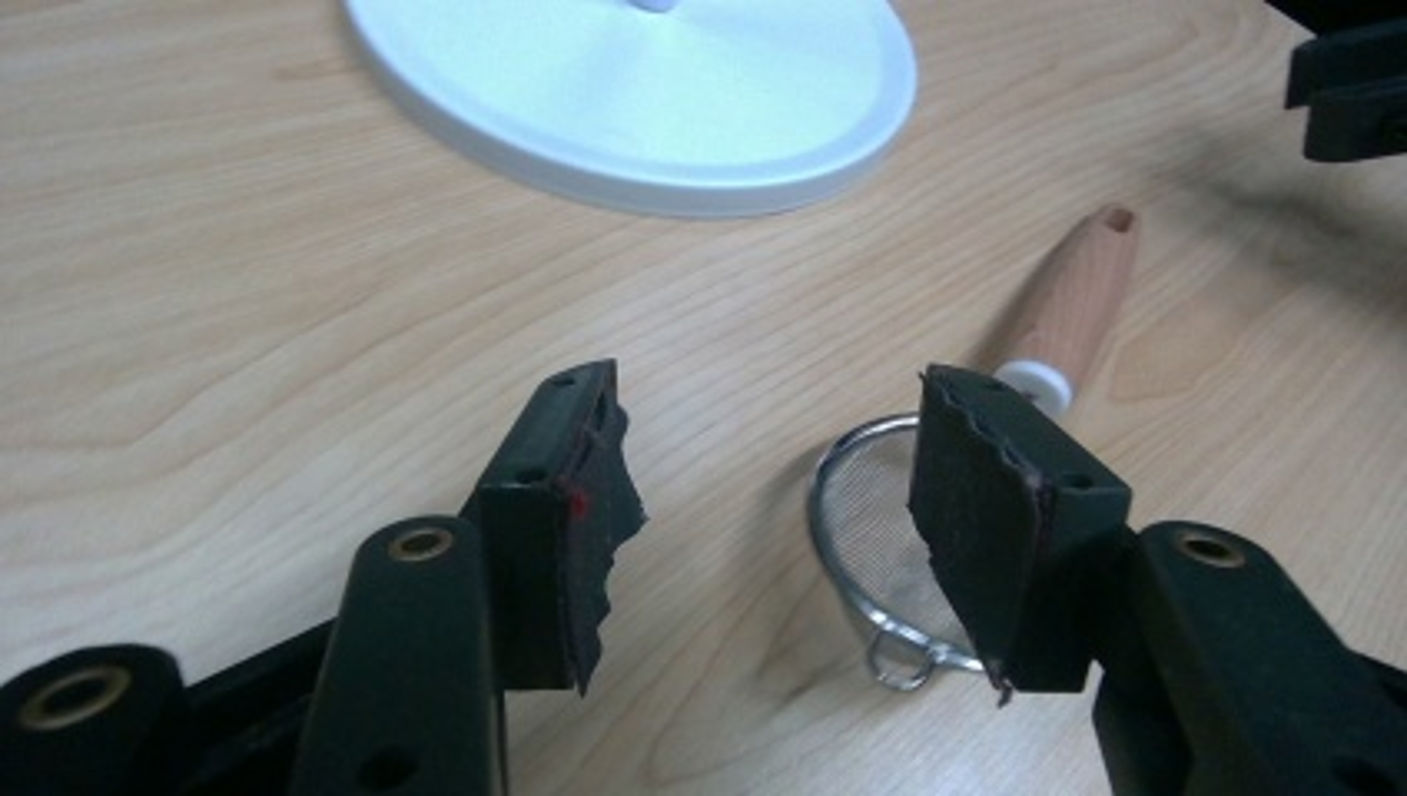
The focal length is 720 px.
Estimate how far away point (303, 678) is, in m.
0.068
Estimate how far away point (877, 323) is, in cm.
21.3
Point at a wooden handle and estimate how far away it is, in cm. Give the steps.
Pixel: (1066, 313)
Opposite edges: (1032, 283), (1109, 322)
Span in the image = sqrt((1109 - 1032)^2 + (322 - 283)^2) = 86 px
Actual span ≈ 2.4 cm
Distance = focal length * actual span / span in the image = 720 * 2.4 / 86 = 20.1 cm
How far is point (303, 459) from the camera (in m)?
0.155
